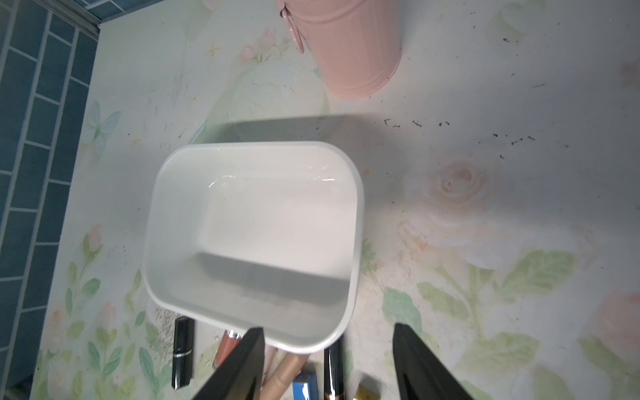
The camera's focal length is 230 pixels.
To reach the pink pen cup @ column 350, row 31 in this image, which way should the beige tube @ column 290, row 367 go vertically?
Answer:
up
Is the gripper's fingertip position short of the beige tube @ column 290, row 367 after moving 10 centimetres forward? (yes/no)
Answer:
no
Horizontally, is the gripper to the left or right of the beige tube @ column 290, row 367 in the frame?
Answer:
right
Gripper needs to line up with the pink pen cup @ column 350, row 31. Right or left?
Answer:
right
